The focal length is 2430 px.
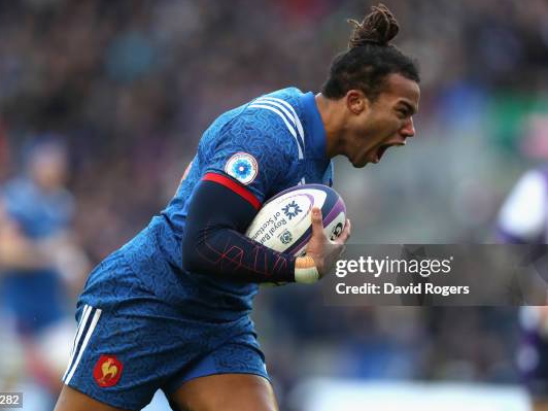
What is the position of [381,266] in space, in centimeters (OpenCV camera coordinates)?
(50, 28, 1132)

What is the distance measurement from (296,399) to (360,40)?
11290 mm

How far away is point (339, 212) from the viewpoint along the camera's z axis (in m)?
8.68

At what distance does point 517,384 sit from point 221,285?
419 inches

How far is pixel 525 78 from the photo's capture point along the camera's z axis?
25.8 m

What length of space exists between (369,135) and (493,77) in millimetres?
17301

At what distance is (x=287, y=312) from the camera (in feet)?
74.6

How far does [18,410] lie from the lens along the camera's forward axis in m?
16.8

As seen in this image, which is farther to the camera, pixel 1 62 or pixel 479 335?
pixel 1 62

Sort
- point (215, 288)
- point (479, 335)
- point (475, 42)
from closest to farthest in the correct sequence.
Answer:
point (215, 288)
point (479, 335)
point (475, 42)

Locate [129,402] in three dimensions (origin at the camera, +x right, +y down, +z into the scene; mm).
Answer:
(-550, 748, 9217)

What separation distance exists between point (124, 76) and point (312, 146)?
24.8m

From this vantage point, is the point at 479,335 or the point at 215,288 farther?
the point at 479,335

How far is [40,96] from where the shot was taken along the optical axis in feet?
112

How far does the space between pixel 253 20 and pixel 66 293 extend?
36.6ft

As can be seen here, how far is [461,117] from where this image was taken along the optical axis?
25.8m

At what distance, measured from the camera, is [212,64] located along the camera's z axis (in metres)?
31.5

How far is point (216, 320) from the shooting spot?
30.5 ft

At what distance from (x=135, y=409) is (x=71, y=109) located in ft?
79.9

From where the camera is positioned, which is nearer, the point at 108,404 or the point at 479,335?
the point at 108,404

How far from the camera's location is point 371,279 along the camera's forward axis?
1146 centimetres

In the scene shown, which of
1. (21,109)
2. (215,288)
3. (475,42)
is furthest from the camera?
(21,109)

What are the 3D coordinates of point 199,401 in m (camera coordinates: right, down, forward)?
(-0.29, 0.75, 9.30)
